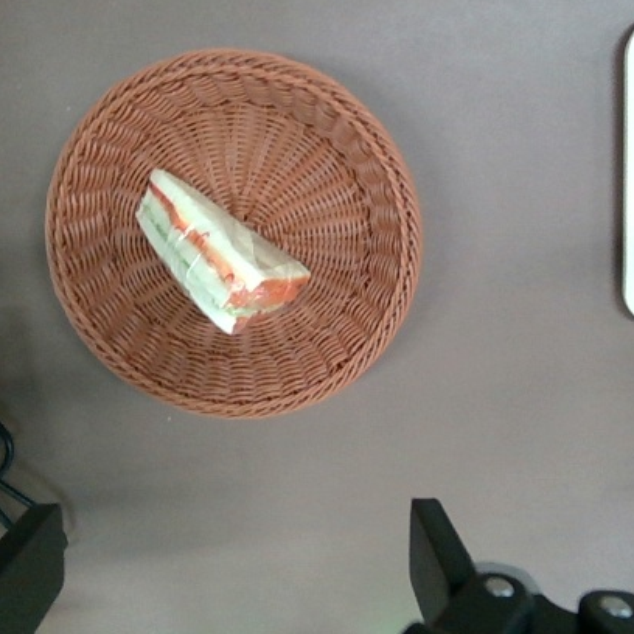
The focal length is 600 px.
**From a fixed spot the same distance from both, which of the basket at pixel column 351, row 153 or the sandwich would need less zoom to fill the frame?**
The basket.

**Moving sideways at a steady speed, the sandwich would exit the picture slowest by heading which way, left or right?**
Right.

**To move the sandwich closer to the middle of the picture, which way would it have to go, right or left?**
Right.

